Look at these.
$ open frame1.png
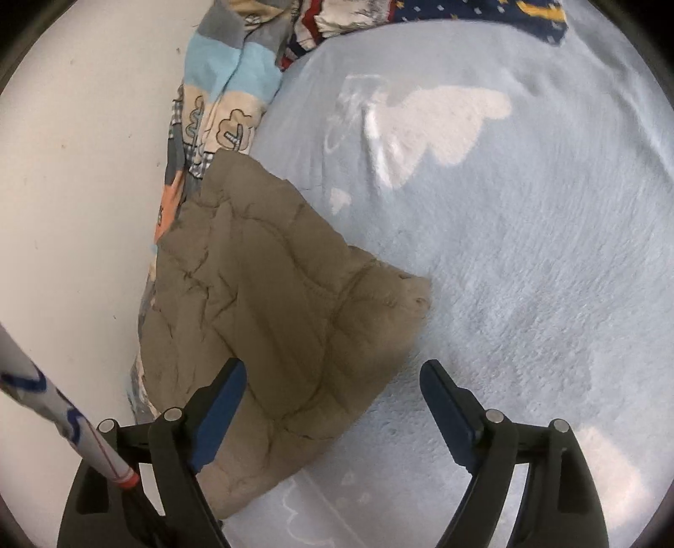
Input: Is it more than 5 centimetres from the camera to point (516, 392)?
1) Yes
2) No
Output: 1)
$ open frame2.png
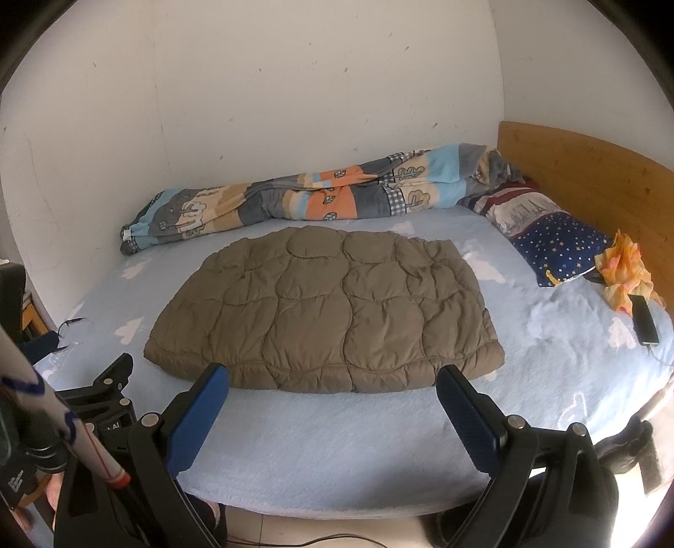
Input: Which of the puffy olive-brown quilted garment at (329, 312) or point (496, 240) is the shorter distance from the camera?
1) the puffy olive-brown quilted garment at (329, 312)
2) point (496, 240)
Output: 1)
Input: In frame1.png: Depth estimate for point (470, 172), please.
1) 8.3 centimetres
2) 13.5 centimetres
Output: 2)
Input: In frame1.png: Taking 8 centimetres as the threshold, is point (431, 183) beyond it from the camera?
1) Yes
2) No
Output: 1)
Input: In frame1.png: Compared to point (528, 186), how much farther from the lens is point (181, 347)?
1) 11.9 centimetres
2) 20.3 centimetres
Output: 1)
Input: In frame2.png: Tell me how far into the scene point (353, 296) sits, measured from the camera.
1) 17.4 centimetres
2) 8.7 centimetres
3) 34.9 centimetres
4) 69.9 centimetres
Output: 3)
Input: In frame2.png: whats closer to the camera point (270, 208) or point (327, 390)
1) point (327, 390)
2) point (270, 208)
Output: 1)
